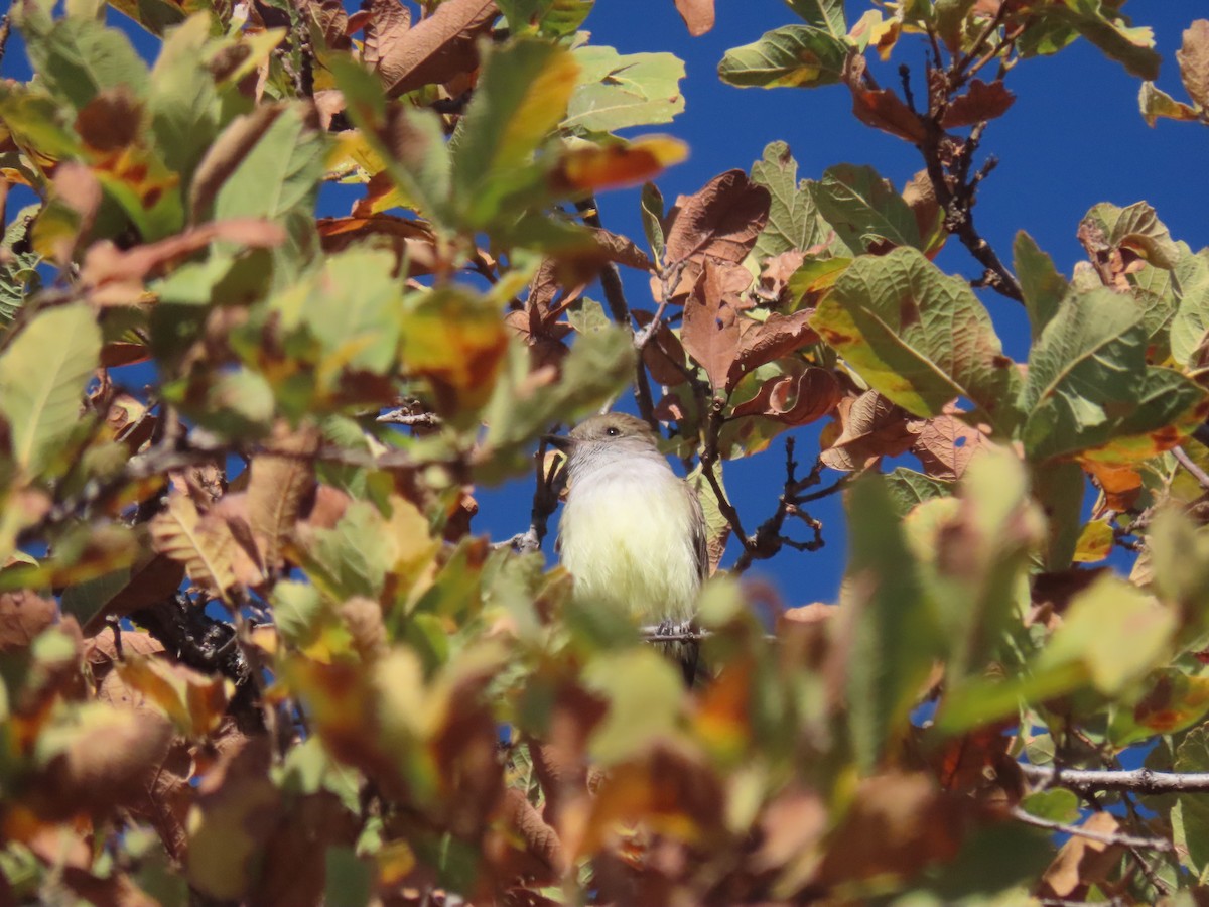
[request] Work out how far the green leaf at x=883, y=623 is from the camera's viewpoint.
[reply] 536 millimeters
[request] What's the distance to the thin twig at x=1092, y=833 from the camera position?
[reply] 735 millimeters
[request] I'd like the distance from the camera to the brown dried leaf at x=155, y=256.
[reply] 658 millimeters
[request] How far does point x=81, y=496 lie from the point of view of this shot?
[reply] 700 millimeters
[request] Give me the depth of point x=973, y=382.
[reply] 899 millimeters
